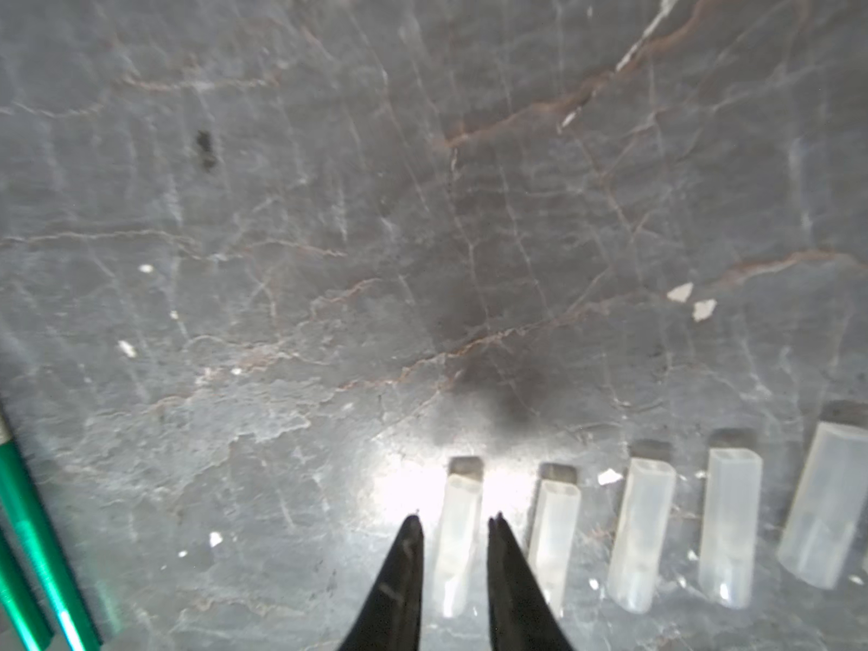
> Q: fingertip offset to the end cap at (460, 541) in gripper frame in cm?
0.0 cm to the left / 2.5 cm down / 1.5 cm forward
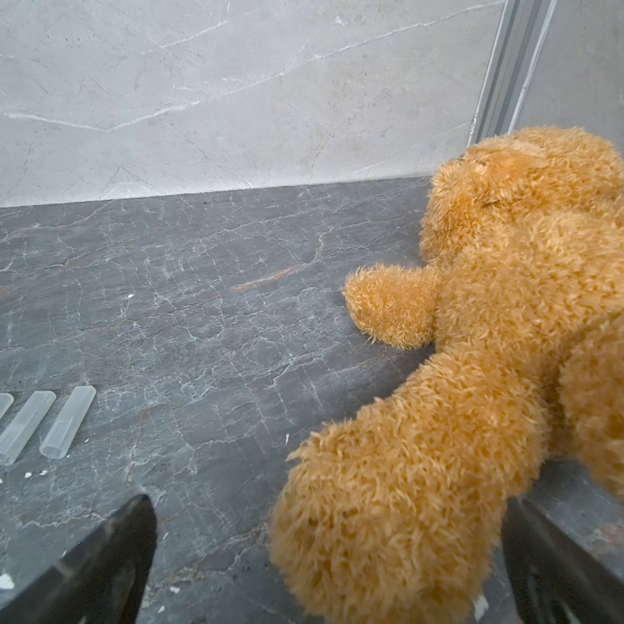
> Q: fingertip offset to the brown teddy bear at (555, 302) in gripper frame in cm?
10.2 cm to the right / 1.9 cm up / 8.5 cm forward
